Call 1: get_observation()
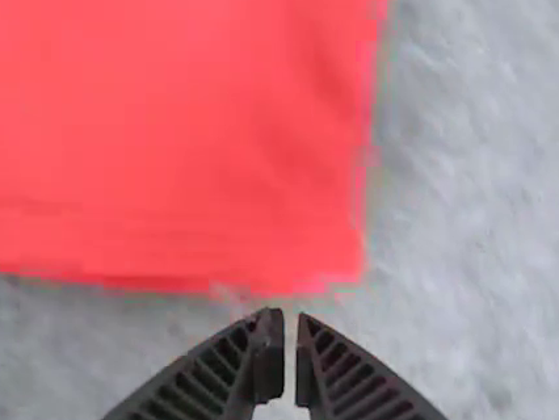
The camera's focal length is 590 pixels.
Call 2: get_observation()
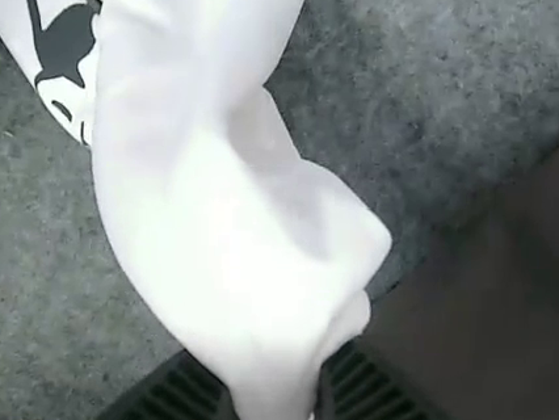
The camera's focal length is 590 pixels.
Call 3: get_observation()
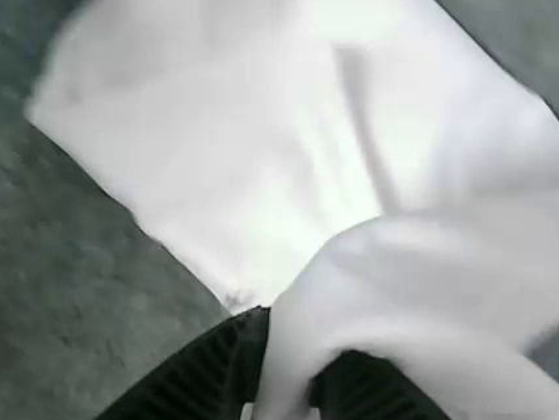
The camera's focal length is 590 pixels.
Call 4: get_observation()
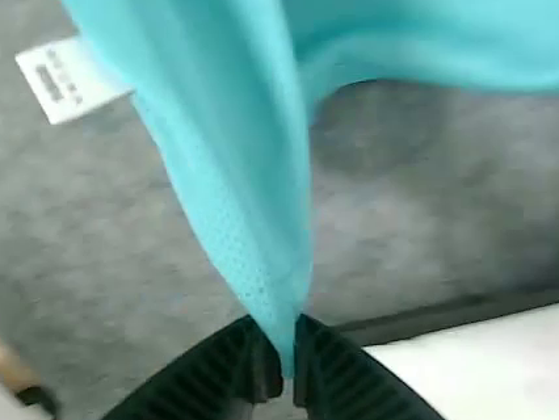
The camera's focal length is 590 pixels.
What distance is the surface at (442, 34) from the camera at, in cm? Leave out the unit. 19.4
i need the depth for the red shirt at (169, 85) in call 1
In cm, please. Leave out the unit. 20.9
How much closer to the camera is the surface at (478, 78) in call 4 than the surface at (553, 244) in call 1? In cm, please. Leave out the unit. 9.5
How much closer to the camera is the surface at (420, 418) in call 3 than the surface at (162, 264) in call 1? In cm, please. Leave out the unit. 10.7
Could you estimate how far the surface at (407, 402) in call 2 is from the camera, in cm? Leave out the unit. 9.9
